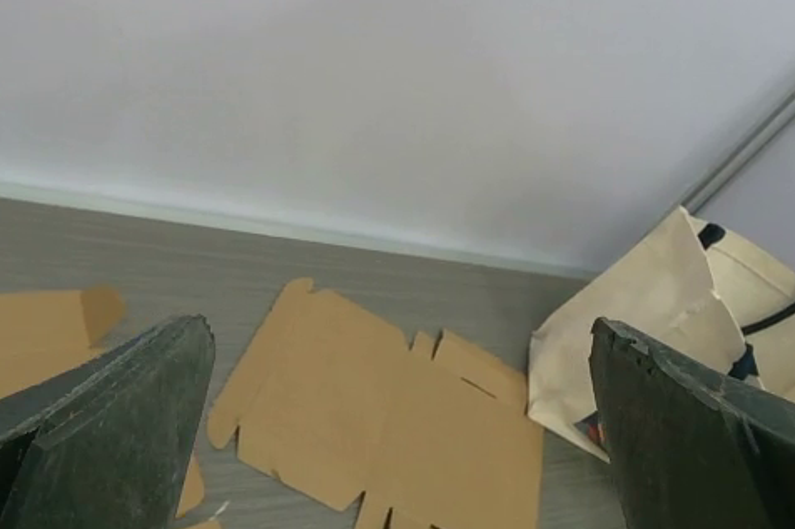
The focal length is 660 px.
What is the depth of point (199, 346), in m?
0.14
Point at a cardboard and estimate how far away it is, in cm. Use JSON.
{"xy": [348, 413], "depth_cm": 65.6}
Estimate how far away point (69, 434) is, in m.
0.09
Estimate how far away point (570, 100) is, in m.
0.80
